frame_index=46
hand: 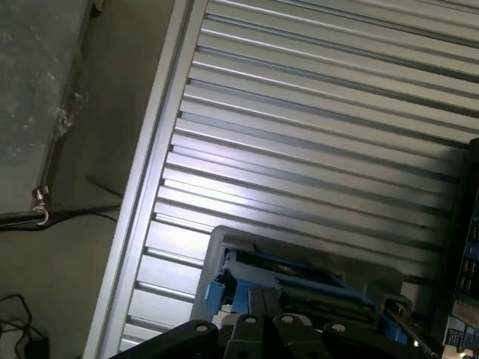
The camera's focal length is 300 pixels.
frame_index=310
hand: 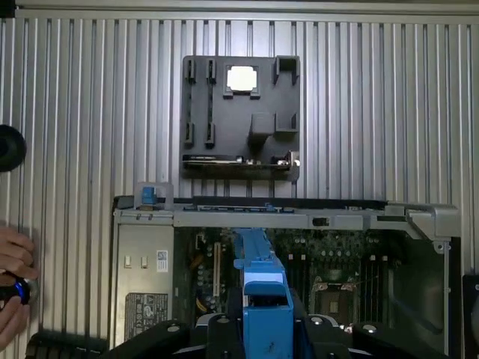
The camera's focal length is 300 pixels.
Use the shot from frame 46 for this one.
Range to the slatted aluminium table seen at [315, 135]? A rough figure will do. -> I'd estimate 33 cm.
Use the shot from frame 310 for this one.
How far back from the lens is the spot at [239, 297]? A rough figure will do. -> I'd estimate 12 cm.
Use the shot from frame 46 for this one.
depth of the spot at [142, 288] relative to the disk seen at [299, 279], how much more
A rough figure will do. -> Roughly 11 cm.
